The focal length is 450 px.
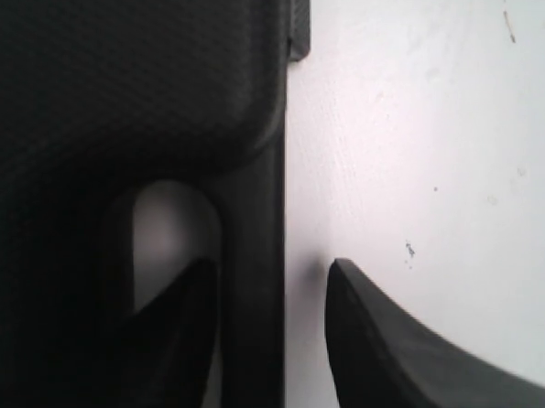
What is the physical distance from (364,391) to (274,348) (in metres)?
0.026

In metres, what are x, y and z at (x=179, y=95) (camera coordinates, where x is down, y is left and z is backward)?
(-0.019, 0.017, -0.080)

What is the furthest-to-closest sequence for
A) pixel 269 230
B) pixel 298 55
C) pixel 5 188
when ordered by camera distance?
pixel 298 55 → pixel 269 230 → pixel 5 188

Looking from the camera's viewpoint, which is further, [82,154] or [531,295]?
[531,295]

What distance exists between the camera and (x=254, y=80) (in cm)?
8.2

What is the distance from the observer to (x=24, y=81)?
78 millimetres

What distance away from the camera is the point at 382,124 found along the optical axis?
138 millimetres

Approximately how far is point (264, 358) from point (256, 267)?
21 millimetres

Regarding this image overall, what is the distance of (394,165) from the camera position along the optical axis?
140 millimetres

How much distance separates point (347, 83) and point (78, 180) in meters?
0.085

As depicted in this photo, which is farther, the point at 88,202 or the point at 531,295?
the point at 531,295

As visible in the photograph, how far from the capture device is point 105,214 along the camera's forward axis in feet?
0.309

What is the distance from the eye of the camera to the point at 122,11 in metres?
0.078

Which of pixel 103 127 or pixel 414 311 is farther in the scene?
pixel 414 311

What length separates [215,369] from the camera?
0.380 feet

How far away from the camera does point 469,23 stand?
0.136 m

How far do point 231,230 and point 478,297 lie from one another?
0.091 meters

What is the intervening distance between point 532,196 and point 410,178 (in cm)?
3.9

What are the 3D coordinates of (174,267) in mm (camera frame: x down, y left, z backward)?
(18, 28, -130)

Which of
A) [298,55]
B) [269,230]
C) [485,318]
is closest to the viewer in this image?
[269,230]

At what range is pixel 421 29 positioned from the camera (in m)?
0.136

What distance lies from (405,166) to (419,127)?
0.012m

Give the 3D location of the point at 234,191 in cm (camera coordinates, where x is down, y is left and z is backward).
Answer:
(-0.3, 0.8, -9.8)
